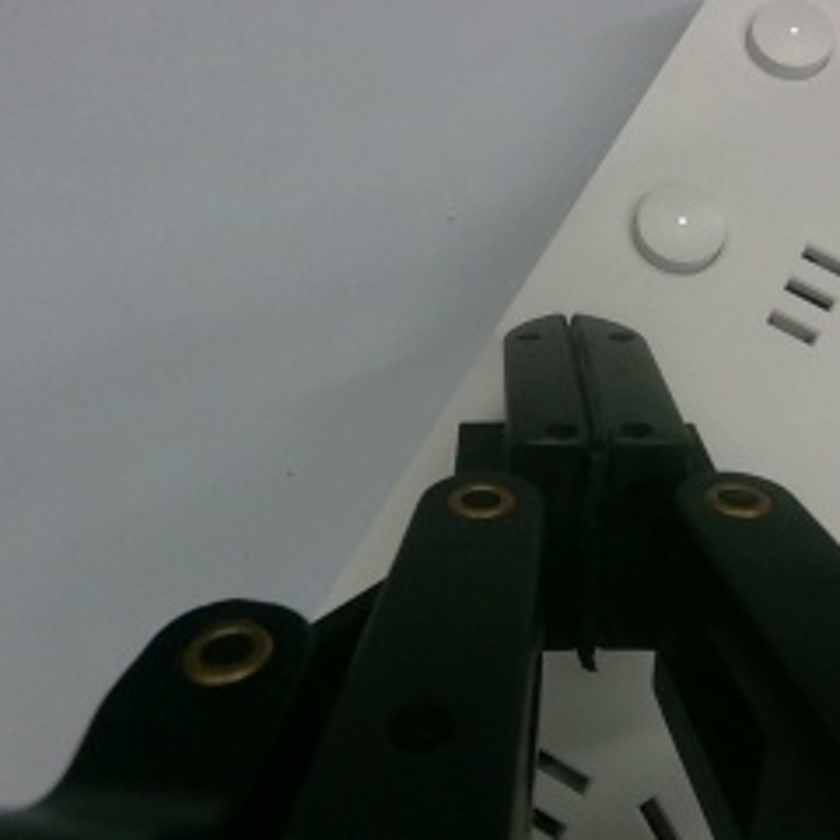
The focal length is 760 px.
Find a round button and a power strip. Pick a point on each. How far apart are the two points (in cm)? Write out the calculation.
Round button: pixel (677, 218), depth ≈ 11.9 cm
Power strip: pixel (806, 229), depth ≈ 12.0 cm
Offset in the image plane ≈ 2.1 cm
Depth offset = 12.0 - 11.9 = 0.1 cm
Straight-line distance = √(offset in the image plane² + depth offset²) = √(2.1² + 0.1²) = 2.1 cm
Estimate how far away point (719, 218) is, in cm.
11.9
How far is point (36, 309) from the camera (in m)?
0.150
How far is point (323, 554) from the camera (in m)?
0.136
